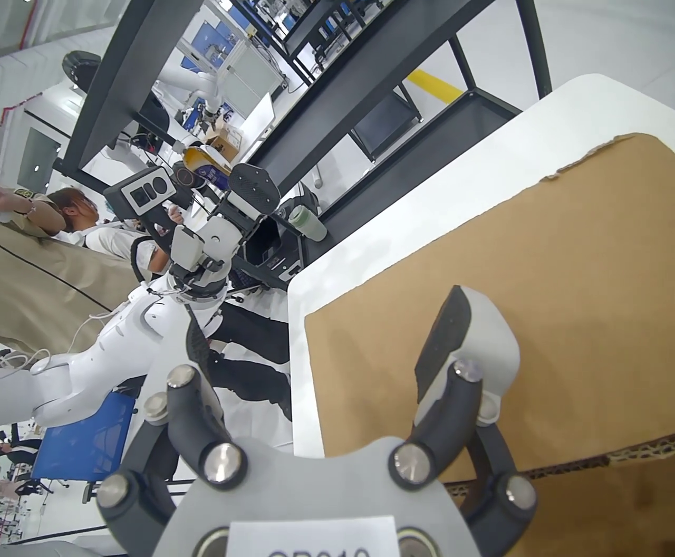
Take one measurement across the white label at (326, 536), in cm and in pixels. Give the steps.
Actual span ≈ 3.5 cm
Opposite edges: (228, 536), (396, 536)
Apparent span = 396 − 228 = 168 px
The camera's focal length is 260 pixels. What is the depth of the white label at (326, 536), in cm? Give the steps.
Distance = focal length × actual span / apparent span = 260 × 3.5 / 168 = 5.4 cm
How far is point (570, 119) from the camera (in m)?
0.30
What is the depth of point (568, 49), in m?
1.03
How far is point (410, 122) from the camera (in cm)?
136.3
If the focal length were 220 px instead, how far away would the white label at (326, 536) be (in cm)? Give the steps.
Distance = focal length × actual span / apparent span = 220 × 3.5 / 168 = 4.6 cm
